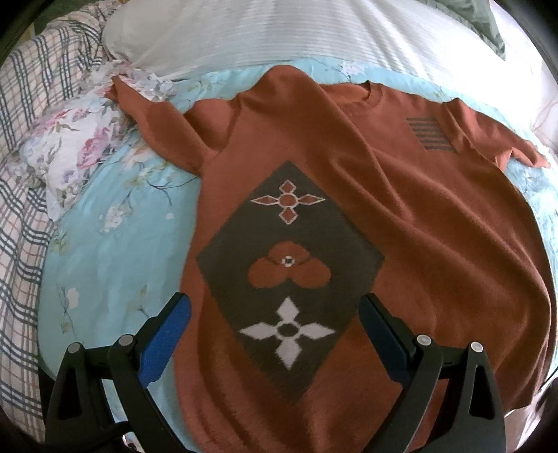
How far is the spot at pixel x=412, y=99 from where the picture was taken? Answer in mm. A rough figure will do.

Somewhere near 298 millimetres.

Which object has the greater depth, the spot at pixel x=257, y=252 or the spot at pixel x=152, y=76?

The more distant is the spot at pixel x=152, y=76.

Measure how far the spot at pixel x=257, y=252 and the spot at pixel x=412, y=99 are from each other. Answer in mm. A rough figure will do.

My estimate is 413 millimetres.

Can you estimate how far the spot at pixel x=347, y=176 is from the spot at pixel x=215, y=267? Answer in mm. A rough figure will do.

I get 167 millimetres.

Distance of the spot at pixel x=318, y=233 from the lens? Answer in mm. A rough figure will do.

It's roughly 201 millimetres from the lens.

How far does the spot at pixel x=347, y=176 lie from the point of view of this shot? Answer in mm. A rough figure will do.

It's about 222 millimetres away.

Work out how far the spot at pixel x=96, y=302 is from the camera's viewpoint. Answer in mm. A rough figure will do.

Roughly 186 millimetres.

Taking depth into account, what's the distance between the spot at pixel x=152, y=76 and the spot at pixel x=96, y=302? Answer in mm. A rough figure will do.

I'd say 572 millimetres.

